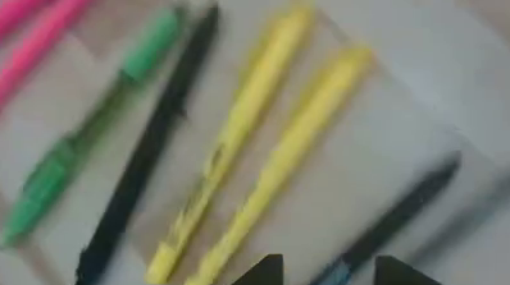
Should a centred tool travel towards or away from the left side of the frame to grab the black pen at (142, 146)? Answer: towards
Going to the black pen at (142, 146) and then back again, does the gripper move rightward first, in the camera's view? Answer: no
